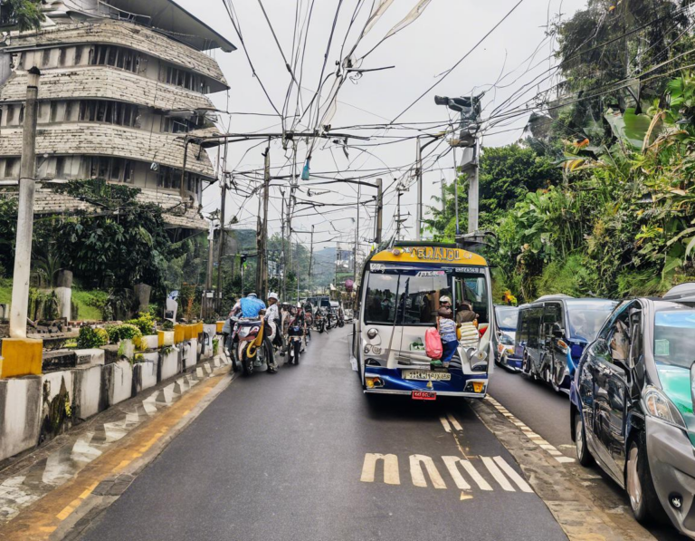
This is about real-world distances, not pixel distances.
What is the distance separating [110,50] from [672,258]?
116ft

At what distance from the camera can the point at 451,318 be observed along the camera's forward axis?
34.9ft

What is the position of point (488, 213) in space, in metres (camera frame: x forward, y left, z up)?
(40.41, -8.63, 3.50)

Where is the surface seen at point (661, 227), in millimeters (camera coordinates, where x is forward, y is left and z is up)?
(16422, -7839, 1060)

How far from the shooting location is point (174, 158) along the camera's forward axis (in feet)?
133

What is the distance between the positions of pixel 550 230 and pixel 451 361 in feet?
59.4

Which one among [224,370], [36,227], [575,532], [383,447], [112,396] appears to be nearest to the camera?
[575,532]

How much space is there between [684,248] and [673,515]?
1250 cm

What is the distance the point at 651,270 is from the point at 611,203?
330cm

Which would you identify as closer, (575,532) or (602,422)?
(575,532)

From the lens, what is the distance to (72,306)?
2700 centimetres

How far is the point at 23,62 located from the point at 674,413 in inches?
1854

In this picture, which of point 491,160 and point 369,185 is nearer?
point 369,185

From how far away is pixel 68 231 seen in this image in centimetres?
2997

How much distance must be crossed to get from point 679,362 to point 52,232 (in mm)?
29820

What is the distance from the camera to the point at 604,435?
20.0 ft

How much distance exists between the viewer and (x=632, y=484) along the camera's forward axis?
17.5 ft

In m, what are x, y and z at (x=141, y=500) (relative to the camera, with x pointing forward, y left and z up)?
(5.71, 1.78, -1.99)

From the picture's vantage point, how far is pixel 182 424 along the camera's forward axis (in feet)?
29.8

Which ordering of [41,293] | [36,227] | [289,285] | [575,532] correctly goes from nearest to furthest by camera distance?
[575,532], [41,293], [36,227], [289,285]

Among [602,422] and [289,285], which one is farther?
[289,285]

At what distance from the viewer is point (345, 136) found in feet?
56.6

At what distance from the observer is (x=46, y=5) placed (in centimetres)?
4206
